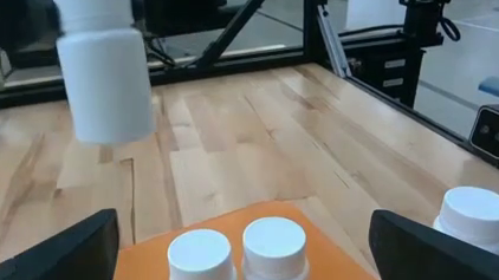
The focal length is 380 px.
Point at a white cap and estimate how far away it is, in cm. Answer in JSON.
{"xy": [274, 234], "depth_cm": 22.2}
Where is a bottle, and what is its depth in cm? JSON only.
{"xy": [201, 268], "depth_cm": 20.7}
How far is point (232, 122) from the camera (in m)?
0.545
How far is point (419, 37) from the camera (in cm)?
78.1
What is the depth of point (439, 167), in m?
0.398
